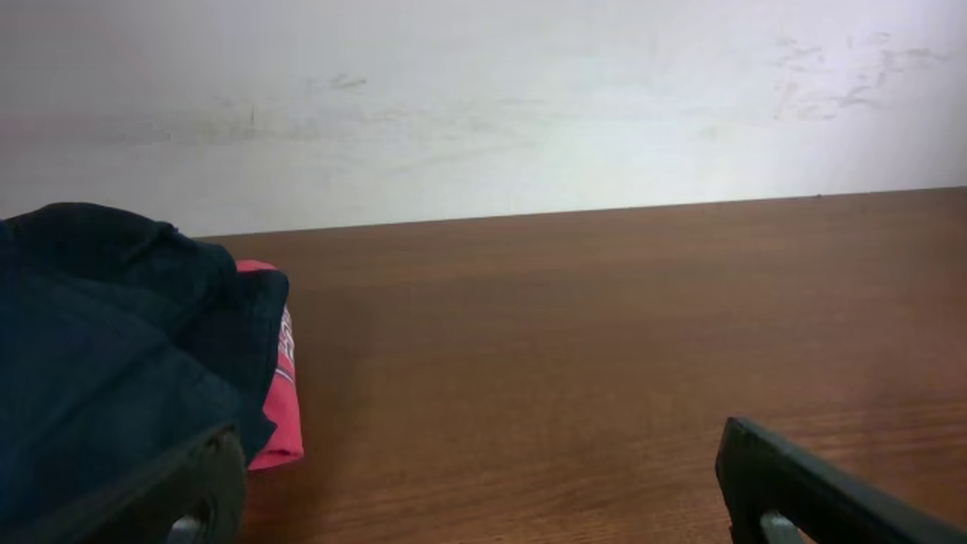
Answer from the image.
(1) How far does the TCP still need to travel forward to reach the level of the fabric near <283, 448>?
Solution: Roughly 133 mm.
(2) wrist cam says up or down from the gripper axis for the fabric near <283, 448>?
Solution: Down.
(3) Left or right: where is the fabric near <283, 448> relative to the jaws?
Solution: Left.
